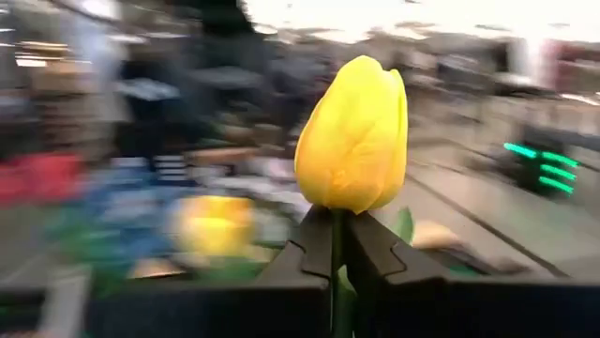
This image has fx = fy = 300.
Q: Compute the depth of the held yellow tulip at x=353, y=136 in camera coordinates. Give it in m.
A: Roughly 0.10 meters.
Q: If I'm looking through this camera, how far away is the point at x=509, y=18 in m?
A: Around 3.32 meters.
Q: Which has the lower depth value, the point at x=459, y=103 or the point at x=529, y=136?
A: Should be the point at x=529, y=136.
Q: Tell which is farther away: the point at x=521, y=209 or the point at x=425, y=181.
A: It would be the point at x=425, y=181.
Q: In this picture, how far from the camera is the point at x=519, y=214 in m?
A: Approximately 2.44 meters.
